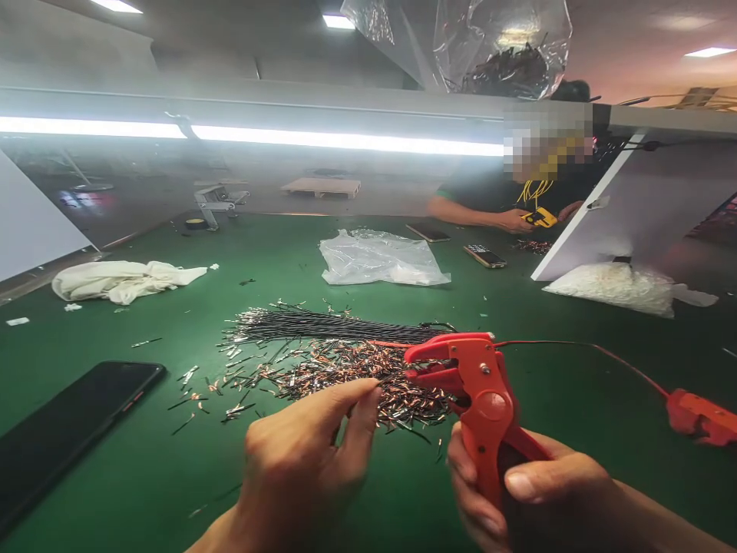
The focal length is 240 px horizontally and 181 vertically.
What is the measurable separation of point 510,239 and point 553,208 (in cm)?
15.2

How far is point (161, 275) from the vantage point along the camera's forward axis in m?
0.456

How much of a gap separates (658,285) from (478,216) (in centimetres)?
47.0

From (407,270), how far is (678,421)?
1.356 feet

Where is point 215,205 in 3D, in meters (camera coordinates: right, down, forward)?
(-0.407, -0.254, 0.683)

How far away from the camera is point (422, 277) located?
18.69 inches

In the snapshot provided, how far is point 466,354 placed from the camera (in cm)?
17.2

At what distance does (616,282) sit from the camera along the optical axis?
40.5cm

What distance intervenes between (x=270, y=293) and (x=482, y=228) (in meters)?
0.720

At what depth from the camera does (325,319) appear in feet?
1.244

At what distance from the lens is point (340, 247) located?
21.37 inches

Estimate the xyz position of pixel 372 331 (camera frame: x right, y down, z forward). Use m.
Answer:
(0.008, 0.106, 0.353)

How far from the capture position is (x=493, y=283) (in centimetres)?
50.3

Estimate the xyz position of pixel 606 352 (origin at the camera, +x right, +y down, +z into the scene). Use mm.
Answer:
(354, 151, 337)

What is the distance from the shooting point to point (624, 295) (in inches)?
15.77

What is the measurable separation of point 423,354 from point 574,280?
45.8 centimetres

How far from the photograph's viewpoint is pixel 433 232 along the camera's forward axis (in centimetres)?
76.3
